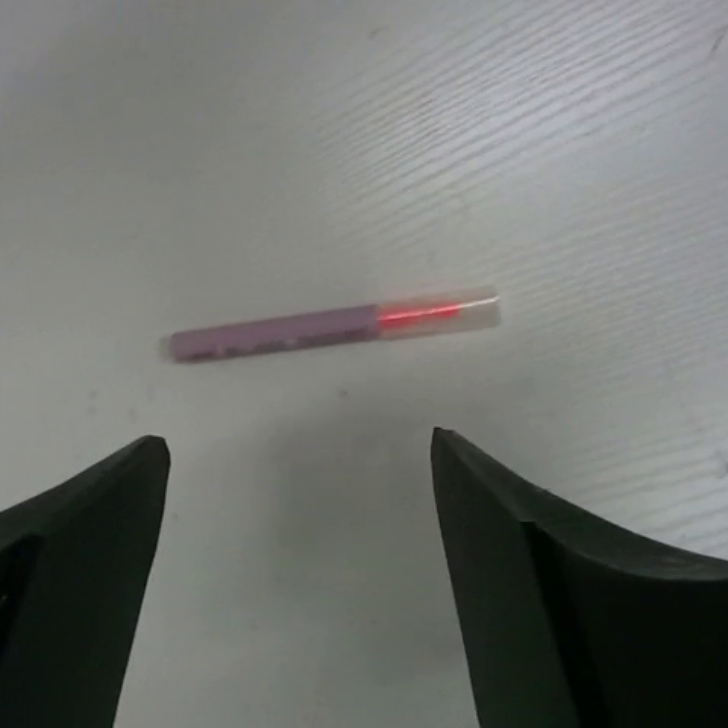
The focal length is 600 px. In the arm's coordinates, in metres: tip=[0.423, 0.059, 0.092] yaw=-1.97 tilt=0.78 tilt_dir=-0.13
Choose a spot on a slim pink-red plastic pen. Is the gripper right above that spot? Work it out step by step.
Slim pink-red plastic pen: pixel (332, 322)
Going straight down, the gripper lands at: (354, 398)
Gap right in the image ~ -0.005 m
Gap up in the image ~ 0.027 m
Image right, in the arm's axes = (cos(yaw), sin(yaw)) = (cos(-1.97), sin(-1.97)) = (-0.389, -0.921)
Image up, in the arm's axes = (-sin(yaw), cos(yaw)) = (0.921, -0.389)
Move = gap right * image right + gap up * image up = -0.005 * (-0.389, -0.921) + 0.027 * (0.921, -0.389) = (0.027, -0.006) m
Target = tip + move = (0.423, 0.059) + (0.027, -0.006) = (0.450, 0.053) m
Distance to move = sqrt(0.027**2 + (-0.006)**2) = 0.028 m
Lined up (within 0.02 m)? 0.028 >= 0.02, so no
